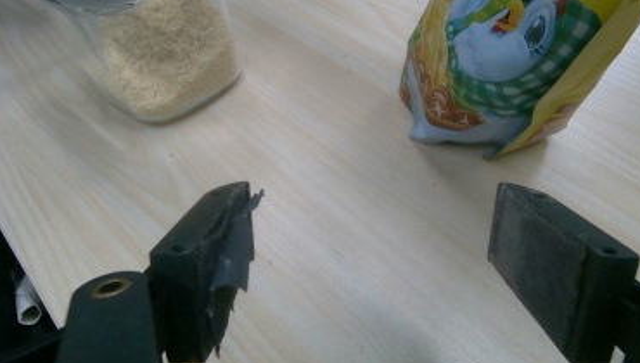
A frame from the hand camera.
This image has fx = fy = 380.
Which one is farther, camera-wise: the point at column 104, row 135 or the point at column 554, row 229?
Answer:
point at column 104, row 135
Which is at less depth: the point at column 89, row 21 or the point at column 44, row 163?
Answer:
point at column 89, row 21
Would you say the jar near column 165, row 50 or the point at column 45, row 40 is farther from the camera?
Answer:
point at column 45, row 40
